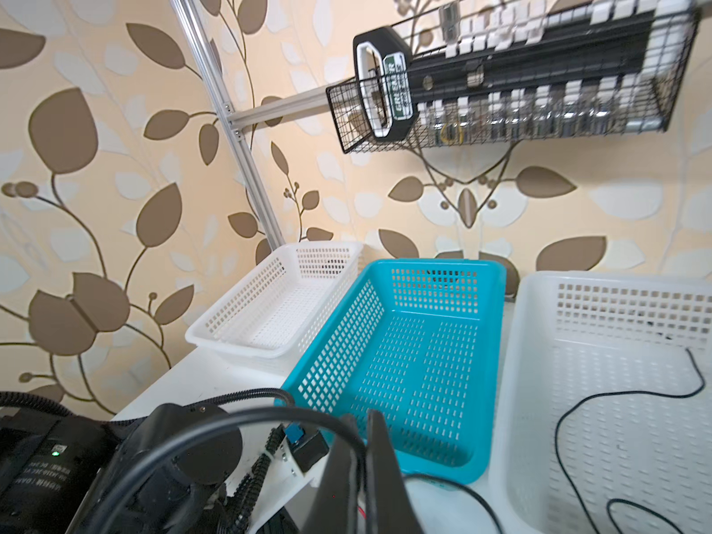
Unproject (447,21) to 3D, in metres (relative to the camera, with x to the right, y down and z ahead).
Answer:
(0.095, -0.239, 0.303)

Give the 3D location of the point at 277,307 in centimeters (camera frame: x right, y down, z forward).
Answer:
(-19.9, 9.4, 76.4)

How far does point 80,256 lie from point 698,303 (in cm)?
100.3

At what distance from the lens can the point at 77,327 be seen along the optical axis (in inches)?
23.87

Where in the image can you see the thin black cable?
[630,392]

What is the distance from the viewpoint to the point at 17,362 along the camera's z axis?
0.547 m

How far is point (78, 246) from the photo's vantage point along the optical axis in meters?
0.594

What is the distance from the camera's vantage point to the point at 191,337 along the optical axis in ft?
1.873

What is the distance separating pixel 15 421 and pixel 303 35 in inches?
25.52

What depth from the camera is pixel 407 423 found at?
43.4 cm

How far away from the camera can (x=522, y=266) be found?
56.9cm

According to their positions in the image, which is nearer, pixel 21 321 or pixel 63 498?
pixel 63 498

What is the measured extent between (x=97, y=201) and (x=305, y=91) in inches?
18.69

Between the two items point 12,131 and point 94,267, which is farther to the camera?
point 94,267

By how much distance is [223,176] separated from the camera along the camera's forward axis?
0.814m

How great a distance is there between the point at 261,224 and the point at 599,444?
34.30 inches

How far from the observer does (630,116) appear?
26.6 cm
